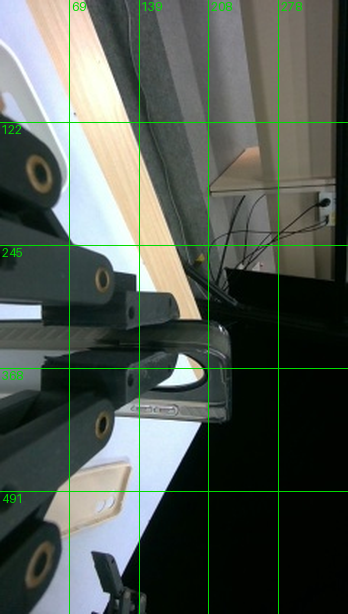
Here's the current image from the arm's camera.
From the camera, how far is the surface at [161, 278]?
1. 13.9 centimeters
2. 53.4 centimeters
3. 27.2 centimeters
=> 2.
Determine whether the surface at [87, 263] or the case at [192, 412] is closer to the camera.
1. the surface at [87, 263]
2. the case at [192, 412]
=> 1.
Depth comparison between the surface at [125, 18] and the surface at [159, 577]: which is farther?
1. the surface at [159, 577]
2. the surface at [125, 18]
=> 2.
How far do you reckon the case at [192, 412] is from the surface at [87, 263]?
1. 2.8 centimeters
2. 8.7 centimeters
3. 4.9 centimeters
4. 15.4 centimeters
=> 2.
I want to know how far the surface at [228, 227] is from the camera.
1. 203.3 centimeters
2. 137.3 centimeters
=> 1.
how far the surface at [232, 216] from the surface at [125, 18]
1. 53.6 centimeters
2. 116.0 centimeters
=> 2.
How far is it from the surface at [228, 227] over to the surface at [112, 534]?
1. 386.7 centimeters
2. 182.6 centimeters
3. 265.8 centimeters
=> 2.
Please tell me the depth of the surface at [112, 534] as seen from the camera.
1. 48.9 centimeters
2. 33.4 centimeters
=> 1.
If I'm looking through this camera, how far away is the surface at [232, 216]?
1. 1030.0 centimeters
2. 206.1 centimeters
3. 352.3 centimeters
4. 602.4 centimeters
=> 2.
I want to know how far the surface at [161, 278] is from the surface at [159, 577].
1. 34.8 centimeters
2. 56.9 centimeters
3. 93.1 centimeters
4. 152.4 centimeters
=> 3.
